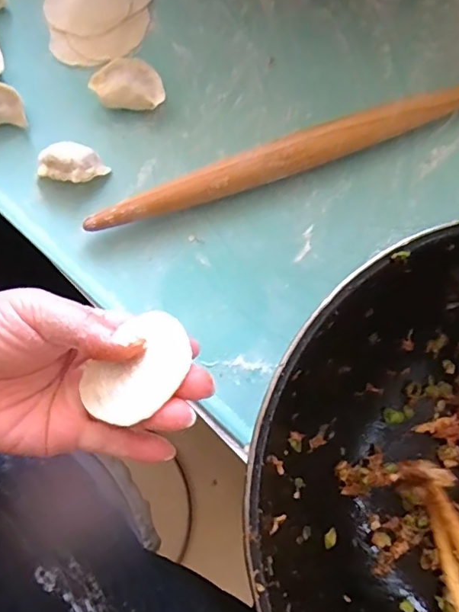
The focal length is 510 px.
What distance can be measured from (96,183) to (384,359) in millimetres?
239

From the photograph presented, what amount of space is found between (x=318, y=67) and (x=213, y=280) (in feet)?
0.623

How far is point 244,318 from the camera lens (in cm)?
35.6

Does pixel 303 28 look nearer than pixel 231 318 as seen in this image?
No

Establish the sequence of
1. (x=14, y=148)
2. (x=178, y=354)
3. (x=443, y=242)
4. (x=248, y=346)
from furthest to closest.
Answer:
(x=14, y=148)
(x=248, y=346)
(x=443, y=242)
(x=178, y=354)

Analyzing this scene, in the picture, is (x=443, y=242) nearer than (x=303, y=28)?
Yes

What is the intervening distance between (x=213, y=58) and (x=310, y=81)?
0.077 meters

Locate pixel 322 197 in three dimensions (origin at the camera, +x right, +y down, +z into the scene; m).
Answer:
(0.067, -0.078, 0.383)

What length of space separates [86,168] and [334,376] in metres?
0.223

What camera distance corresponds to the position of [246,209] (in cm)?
37.6

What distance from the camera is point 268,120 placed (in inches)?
15.71

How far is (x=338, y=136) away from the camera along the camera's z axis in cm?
36.6

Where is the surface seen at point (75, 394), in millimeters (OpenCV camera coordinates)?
(-72, 42, 232)

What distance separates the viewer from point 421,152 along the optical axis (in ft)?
1.291

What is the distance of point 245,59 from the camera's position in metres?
0.409

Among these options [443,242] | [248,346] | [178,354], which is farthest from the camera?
[248,346]

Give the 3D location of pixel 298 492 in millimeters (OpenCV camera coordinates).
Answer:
(41, 110, 292)

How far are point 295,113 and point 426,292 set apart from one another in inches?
7.03

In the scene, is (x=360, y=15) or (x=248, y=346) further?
(x=360, y=15)

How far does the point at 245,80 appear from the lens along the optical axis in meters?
0.405

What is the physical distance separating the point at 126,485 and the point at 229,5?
1.364 feet

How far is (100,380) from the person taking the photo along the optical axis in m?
0.225

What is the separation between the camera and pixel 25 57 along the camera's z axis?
40.5 cm
